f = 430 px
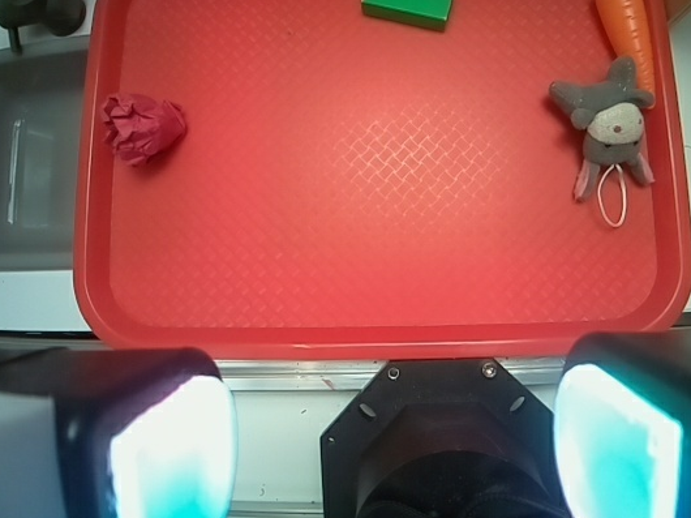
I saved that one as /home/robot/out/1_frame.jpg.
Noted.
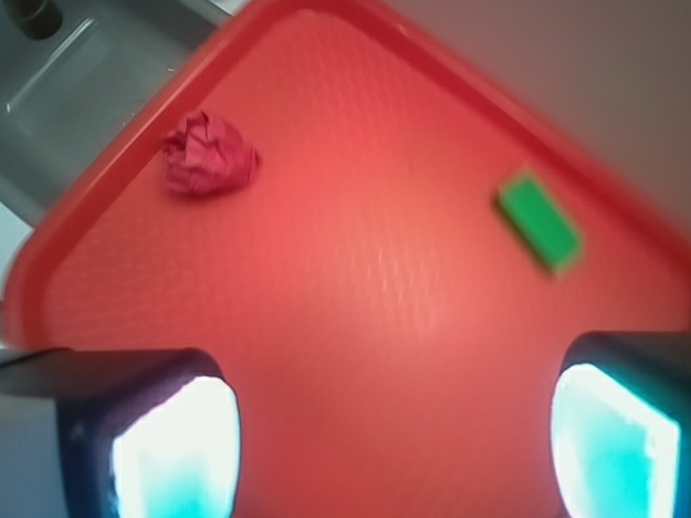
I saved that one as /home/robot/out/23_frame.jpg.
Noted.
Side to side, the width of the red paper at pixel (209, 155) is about 4.6 centimeters.
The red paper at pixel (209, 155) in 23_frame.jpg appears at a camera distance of 22.1 centimeters.
